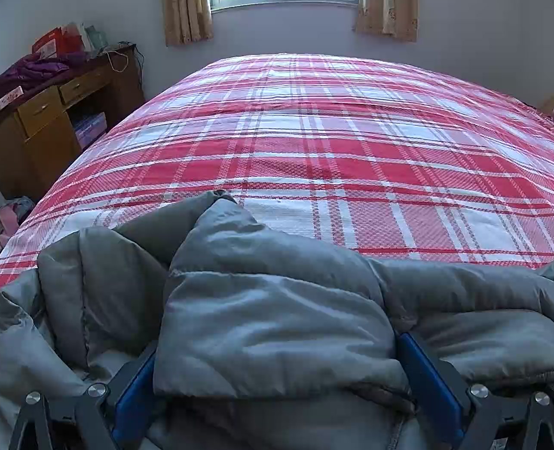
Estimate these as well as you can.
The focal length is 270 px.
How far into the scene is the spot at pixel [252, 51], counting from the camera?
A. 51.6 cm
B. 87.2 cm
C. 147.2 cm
C

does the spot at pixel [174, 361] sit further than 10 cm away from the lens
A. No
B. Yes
A

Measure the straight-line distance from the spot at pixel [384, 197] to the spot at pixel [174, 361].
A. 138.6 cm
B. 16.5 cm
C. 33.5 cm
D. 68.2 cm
B

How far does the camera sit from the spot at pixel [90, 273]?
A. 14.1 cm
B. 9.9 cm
B

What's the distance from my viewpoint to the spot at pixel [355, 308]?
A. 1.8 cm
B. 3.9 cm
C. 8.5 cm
C

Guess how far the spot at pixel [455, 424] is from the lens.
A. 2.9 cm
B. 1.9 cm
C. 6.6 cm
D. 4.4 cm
D

